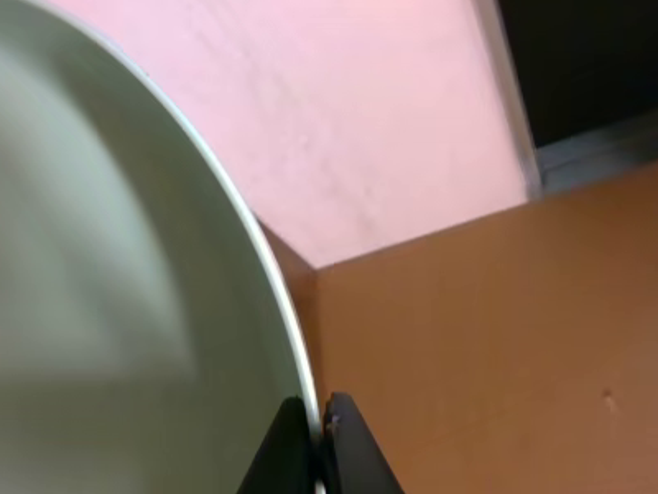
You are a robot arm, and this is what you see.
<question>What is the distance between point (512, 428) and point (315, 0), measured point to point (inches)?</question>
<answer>22 inches.</answer>
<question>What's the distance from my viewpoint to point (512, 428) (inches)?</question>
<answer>27 inches.</answer>
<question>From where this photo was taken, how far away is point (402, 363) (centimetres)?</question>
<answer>78 centimetres.</answer>
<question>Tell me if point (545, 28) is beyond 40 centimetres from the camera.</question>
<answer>Yes.</answer>
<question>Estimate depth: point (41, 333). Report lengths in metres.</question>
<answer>0.13 metres.</answer>
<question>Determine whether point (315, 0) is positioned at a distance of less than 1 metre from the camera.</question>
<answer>Yes.</answer>
